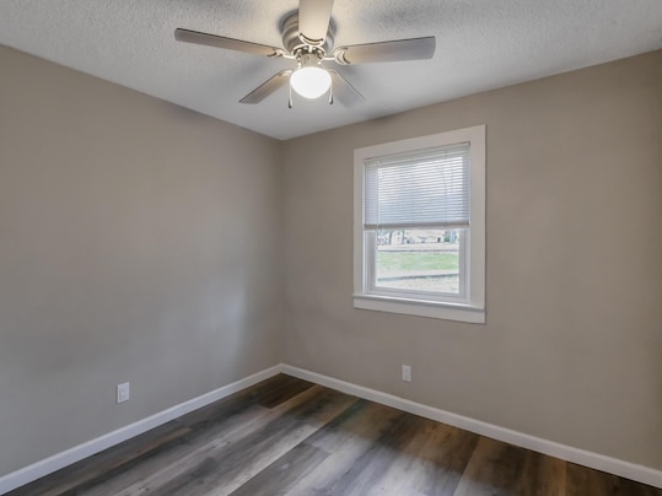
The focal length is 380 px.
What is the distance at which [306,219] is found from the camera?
355 centimetres

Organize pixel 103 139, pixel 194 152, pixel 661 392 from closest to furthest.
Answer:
pixel 661 392, pixel 103 139, pixel 194 152

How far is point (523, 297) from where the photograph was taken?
7.97ft

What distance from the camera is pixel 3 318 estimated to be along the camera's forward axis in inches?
80.2

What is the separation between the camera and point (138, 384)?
2.60m

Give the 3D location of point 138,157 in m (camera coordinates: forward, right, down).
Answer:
(2.63, -1.31, -0.61)

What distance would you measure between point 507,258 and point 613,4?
1.39m

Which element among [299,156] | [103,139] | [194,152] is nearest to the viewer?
[103,139]

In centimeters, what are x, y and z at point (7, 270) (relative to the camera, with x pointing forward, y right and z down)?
(206, -174, 12)

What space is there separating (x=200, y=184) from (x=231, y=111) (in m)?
0.61

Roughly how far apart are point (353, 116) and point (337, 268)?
1267 millimetres

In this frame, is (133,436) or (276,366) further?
(276,366)

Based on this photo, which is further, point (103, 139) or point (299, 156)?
point (299, 156)

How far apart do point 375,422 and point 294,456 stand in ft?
2.26

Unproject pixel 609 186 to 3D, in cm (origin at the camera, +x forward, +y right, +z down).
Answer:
(217, 159, -35)

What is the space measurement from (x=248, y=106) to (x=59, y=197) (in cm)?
138

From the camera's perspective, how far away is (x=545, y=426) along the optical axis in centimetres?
233

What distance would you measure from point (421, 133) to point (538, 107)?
0.77 m

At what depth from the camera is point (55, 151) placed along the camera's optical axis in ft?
7.37

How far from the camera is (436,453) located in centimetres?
236

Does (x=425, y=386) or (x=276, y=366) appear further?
(x=276, y=366)

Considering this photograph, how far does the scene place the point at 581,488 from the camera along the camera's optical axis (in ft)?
6.62

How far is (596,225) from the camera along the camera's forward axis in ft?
7.22
